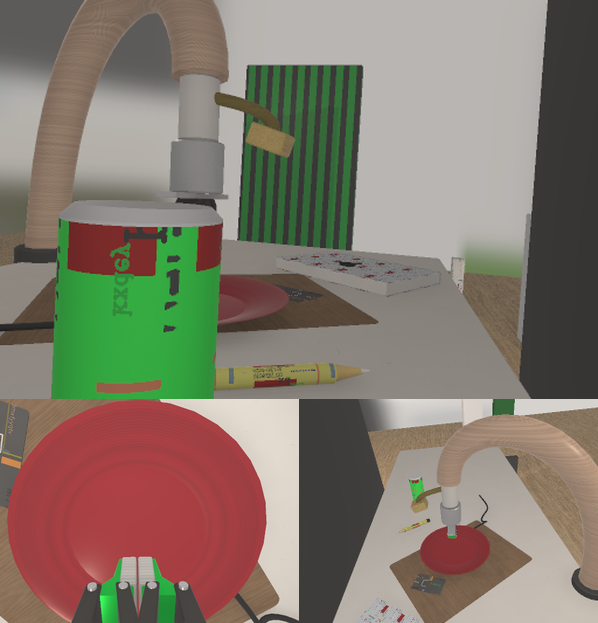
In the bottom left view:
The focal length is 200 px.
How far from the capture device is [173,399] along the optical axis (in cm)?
16.0

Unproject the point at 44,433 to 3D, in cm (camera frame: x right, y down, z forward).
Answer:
(-8.6, -6.4, 15.7)

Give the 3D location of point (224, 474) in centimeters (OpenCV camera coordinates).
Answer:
(6.1, -3.0, 16.9)

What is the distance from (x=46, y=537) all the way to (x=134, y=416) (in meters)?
0.126

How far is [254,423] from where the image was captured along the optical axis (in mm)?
172

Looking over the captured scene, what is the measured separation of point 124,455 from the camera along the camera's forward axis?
0.161 meters

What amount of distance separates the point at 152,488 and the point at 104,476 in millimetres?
43

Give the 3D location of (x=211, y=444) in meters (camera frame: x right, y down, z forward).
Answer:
(0.048, -0.051, 0.158)

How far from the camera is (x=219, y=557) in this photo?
0.196 metres

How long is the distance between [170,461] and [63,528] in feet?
0.367

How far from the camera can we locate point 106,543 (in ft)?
0.615

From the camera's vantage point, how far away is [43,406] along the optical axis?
151 mm

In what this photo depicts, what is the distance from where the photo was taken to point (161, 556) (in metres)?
0.197

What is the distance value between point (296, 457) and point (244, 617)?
0.176 meters

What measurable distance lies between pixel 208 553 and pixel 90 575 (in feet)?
0.389

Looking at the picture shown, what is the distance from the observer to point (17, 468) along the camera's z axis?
0.162 metres

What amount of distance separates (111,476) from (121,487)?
12 mm

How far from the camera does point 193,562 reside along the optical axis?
20.2 centimetres
